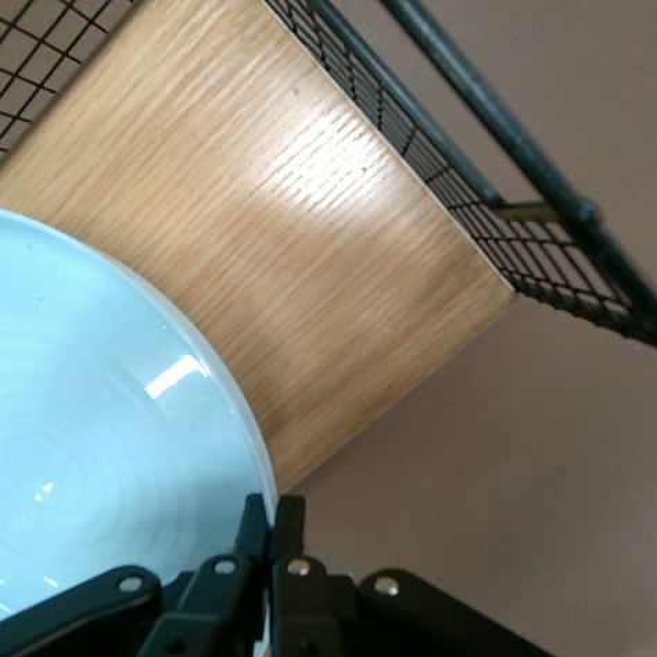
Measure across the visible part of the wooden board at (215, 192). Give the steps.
Physical size ≈ 14.3 cm
Endpoints: (87, 68), (413, 383)
Size in pixels = √((413 - 87)² + (383 - 68)²) = 453 px
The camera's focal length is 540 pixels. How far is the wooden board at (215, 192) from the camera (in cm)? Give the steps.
Depth = focal length × physical size / size in pixels = 540 × 14.3 / 453 = 17.0 cm
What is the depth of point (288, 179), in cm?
16.5
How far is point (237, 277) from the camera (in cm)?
17.5
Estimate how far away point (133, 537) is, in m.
0.182
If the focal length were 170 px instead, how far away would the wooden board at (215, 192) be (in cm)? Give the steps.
Depth = focal length × physical size / size in pixels = 170 × 14.3 / 453 = 5.4 cm
